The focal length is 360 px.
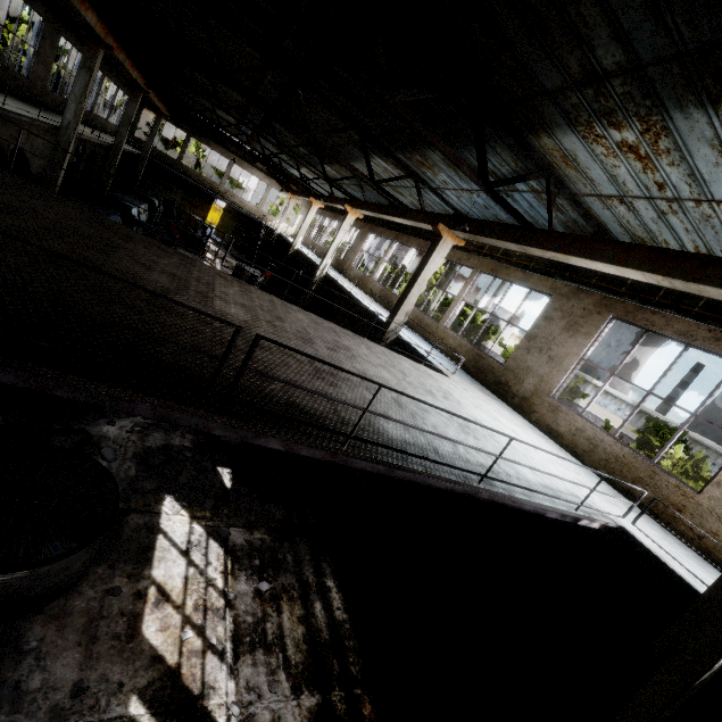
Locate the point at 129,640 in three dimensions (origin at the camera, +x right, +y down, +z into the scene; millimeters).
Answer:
(-2958, 3564, 4638)

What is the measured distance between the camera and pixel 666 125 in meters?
5.59

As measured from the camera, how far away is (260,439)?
9.76 feet

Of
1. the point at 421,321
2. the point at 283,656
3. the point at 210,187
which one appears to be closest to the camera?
the point at 283,656

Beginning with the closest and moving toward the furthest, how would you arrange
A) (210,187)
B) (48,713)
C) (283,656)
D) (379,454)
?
(379,454) < (48,713) < (283,656) < (210,187)

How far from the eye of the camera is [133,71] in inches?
748

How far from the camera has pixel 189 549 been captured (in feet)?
20.2

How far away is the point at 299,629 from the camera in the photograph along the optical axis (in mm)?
5931

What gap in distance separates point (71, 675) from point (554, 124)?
11.1 meters

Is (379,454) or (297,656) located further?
(297,656)

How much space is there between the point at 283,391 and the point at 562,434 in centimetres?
863

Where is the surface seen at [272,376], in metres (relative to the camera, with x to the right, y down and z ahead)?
(-0.66, 0.12, 2.69)

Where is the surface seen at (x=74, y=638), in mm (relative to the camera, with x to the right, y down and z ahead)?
(-3452, 3341, 4385)

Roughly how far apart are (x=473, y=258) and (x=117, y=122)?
34866 mm

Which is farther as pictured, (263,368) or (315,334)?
(315,334)

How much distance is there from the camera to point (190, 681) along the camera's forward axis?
15.1 ft

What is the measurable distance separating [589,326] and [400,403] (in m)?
7.45

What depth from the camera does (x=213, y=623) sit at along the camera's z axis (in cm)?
533

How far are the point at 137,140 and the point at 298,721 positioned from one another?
4236cm

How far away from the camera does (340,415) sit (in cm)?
379

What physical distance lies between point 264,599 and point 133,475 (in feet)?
10.9

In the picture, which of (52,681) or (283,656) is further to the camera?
(283,656)

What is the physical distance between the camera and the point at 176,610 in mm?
5236
